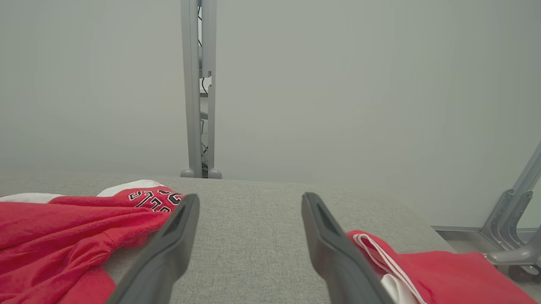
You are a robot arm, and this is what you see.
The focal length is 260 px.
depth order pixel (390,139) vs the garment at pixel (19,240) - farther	pixel (390,139)
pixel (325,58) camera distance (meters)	0.65
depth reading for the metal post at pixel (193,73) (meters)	0.62
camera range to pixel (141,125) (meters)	0.63
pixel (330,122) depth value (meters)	0.70
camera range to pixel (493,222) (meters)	0.88
